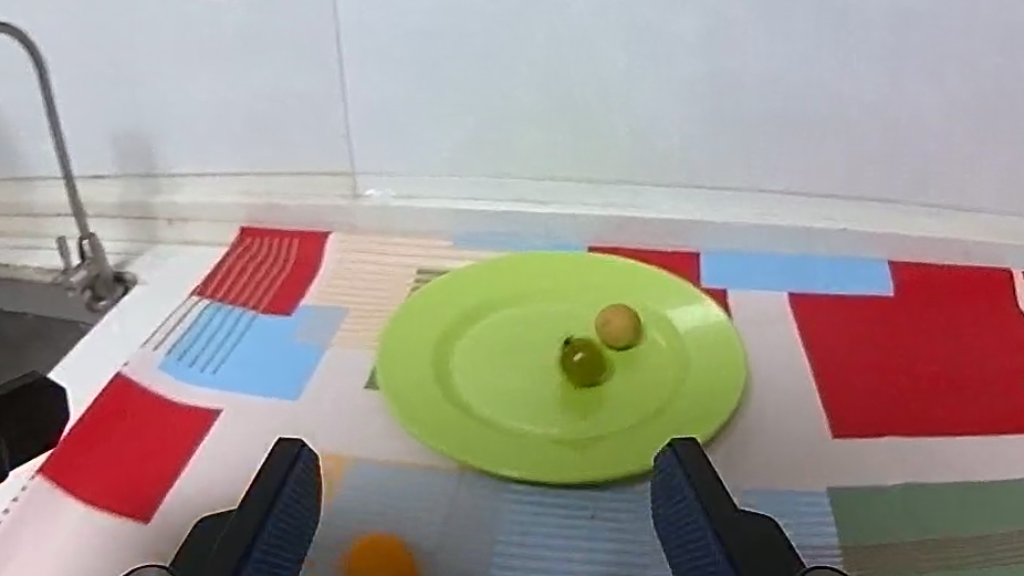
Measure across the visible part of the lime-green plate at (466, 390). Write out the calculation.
Physical size ≈ 21.9 cm
Edges: (375, 364), (746, 373)
Size in the image = √((746 − 375)² + (373 − 364)²) = 371 px
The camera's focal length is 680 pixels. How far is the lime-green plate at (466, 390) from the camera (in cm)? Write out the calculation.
Distance = focal length × physical size ÷ size in the image = 680 × 21.9 ÷ 371 = 40.1 cm
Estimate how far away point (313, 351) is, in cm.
44.2
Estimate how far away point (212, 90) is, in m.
0.527
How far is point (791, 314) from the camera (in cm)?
45.3
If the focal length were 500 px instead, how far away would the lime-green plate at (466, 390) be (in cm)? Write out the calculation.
Distance = focal length × physical size ÷ size in the image = 500 × 21.9 ÷ 371 = 29.5 cm
